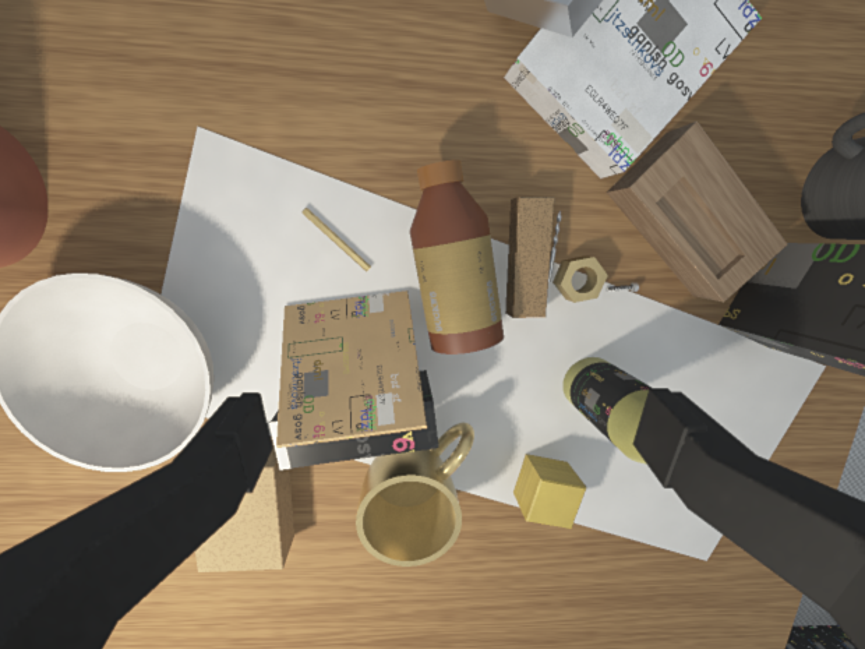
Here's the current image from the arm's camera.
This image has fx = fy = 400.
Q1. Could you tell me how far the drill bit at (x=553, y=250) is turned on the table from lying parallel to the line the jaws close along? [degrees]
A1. Approximately 85 degrees.

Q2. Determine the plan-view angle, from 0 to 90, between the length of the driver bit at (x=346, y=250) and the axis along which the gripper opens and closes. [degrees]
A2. Approximately 44 degrees.

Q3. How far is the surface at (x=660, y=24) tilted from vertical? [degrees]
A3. Approximately 90 degrees.

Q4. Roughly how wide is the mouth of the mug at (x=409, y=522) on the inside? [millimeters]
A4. Approximately 69 millimeters.

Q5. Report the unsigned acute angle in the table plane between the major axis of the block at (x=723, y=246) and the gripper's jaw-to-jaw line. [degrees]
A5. Approximately 44 degrees.

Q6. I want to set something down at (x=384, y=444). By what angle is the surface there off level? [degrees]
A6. Approximately 0 degrees.

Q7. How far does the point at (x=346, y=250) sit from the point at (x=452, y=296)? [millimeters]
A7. Approximately 94 millimeters.

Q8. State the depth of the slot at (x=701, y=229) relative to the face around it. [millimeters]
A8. Approximately 6 millimeters.

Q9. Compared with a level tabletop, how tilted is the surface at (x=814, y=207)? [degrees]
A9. Approximately 89 degrees.

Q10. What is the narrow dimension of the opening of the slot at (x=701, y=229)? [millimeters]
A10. Approximately 25 millimeters.

